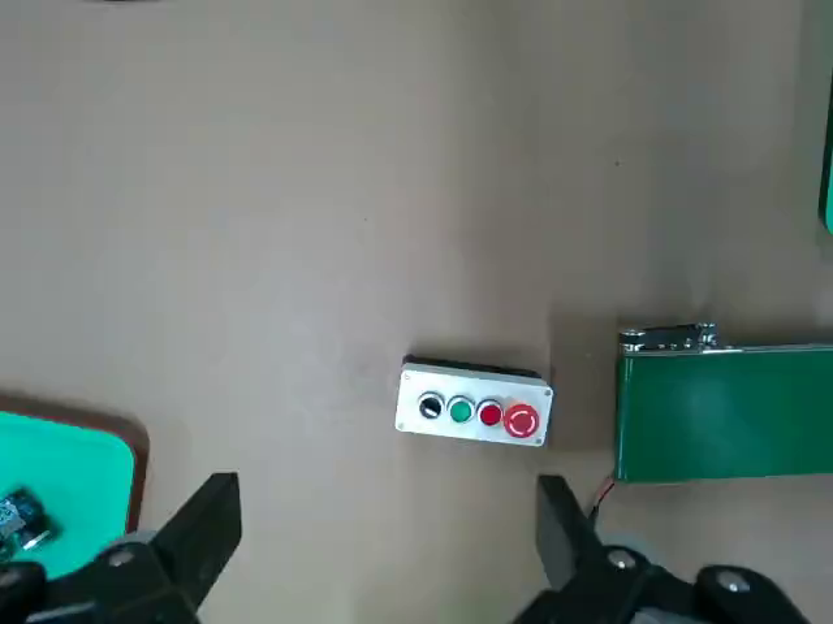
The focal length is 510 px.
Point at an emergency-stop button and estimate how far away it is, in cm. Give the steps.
Position in the image: (522, 419)
Edges: (504, 421), (538, 421)
Apparent size = 538 - 504 = 34 px
True size ≈ 3.7 cm
Distance from the camera = focal length × true size / apparent size = 510 × 3.7 / 34 = 55.5 cm
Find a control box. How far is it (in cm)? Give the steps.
Position in the image: (452, 399)
Edges: (398, 392), (549, 411)
Apparent size = √((549 - 398)² + (411 - 392)²) = 152 px
True size ≈ 17.0 cm
Distance from the camera = focal length × true size / apparent size = 510 × 17.0 / 152 = 57.0 cm
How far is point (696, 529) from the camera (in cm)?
67.0
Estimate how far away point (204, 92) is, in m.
0.561
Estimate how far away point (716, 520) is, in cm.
66.8
